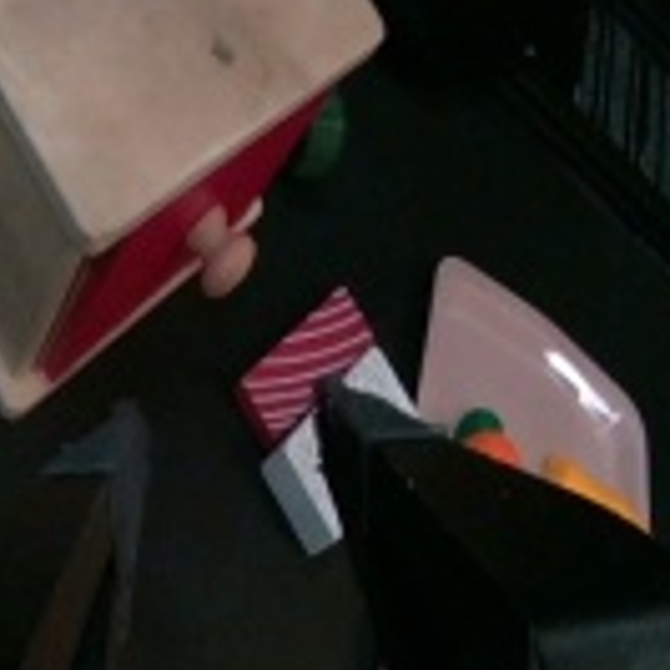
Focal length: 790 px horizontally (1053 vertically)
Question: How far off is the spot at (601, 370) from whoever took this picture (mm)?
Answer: 485 millimetres.

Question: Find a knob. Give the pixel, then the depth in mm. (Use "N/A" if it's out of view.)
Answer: (234, 249), 297 millimetres

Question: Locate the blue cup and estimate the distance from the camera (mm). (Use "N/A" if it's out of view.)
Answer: N/A

